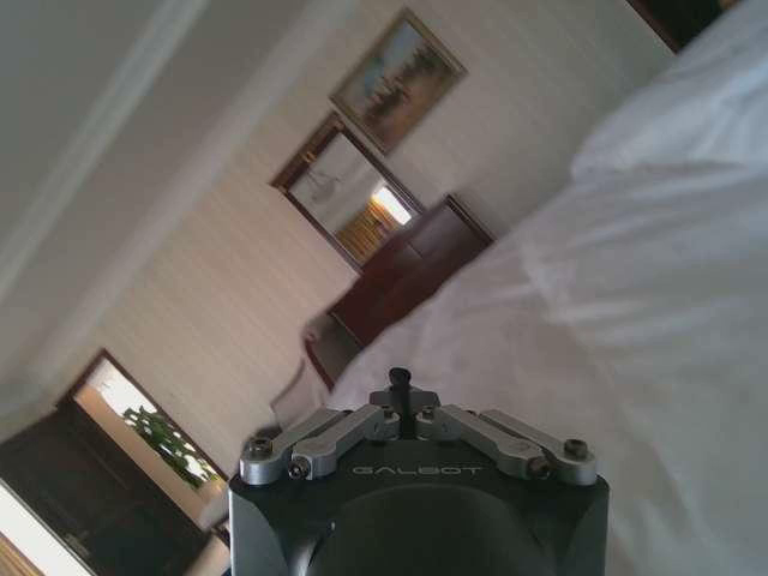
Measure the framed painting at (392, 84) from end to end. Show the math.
Real size ≈ 80.8 cm
Edge pixels: (355, 124), (437, 38)
Size in pixels = √((437 - 355)² + (124 - 38)²) = 119 px
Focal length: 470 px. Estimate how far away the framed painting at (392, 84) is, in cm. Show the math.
Depth = focal length · real size / size in pixels = 470 · 80.8 / 119 = 319.1 cm
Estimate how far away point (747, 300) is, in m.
0.326
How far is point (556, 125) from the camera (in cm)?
317.4
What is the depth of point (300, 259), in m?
3.792
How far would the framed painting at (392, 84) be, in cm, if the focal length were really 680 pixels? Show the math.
Depth = focal length · real size / size in pixels = 680 · 80.8 / 119 = 461.7 cm
